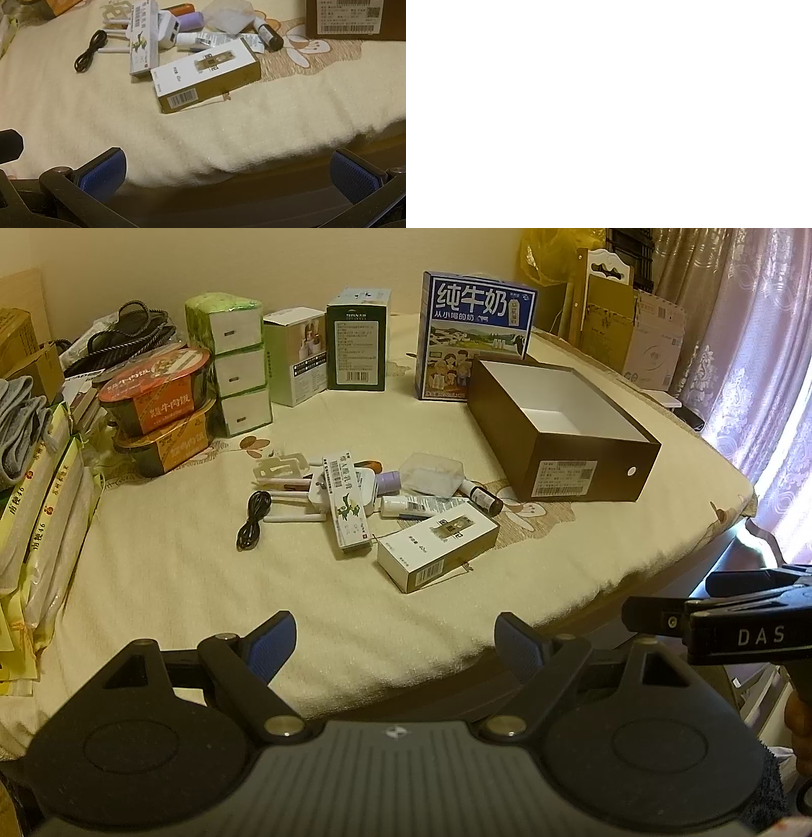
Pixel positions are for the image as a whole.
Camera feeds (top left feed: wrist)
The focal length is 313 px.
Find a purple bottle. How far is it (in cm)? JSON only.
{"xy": [192, 21], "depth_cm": 53.1}
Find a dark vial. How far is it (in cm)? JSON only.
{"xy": [269, 36], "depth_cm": 46.9}
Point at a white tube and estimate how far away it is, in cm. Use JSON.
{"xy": [206, 40], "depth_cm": 49.7}
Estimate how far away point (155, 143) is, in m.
0.394
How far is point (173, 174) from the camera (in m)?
0.372
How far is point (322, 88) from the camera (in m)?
0.415
